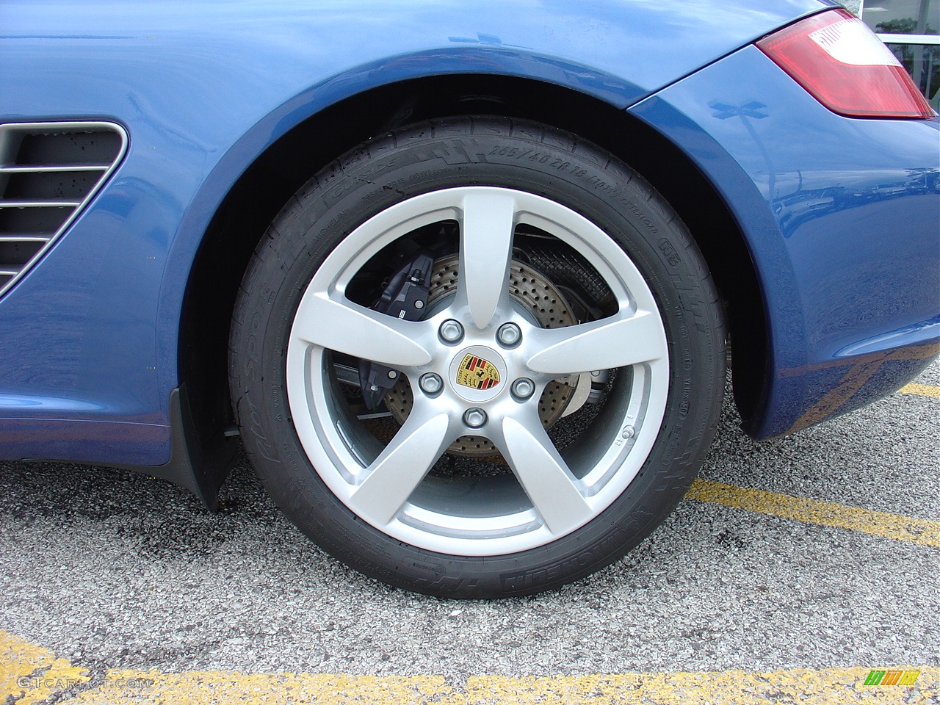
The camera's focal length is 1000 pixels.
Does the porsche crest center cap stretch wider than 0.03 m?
yep
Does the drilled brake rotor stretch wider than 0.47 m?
nope
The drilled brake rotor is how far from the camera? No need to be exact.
1.5 m
